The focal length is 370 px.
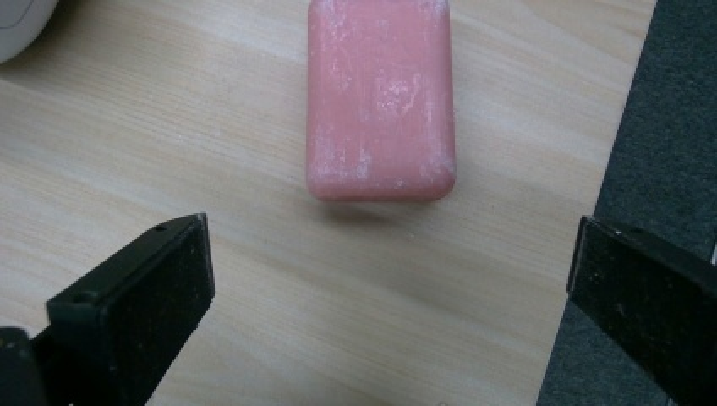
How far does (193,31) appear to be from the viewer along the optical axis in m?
0.163

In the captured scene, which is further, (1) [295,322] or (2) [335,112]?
(1) [295,322]

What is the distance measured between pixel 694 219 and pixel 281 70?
91.7cm

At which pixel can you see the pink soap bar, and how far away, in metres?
[381, 97], 0.125 metres

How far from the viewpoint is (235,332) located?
147 mm

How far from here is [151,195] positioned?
0.508 feet

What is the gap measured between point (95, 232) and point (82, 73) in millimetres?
72

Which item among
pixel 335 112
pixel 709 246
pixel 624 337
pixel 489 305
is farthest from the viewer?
pixel 709 246

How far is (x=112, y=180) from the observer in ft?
0.512

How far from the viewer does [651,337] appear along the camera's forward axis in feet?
0.231

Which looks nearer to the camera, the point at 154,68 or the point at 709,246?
the point at 154,68

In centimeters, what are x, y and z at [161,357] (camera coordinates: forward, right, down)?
(7.2, -3.8, 3.0)

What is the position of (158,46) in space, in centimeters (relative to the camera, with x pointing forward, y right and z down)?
(16.3, -8.9, -7.0)

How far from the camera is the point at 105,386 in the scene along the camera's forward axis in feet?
0.191

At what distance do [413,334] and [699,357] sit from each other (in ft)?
0.308

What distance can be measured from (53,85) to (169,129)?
58mm

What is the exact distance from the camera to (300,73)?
0.523 feet

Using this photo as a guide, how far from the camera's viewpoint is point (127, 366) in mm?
61
